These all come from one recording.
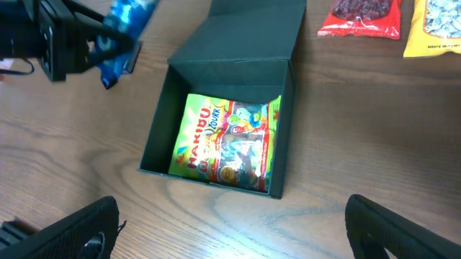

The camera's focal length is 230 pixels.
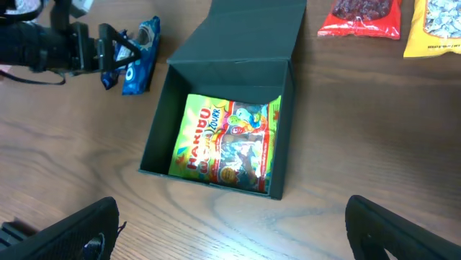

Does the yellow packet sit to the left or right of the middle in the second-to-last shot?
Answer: right
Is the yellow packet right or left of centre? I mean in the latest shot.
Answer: right
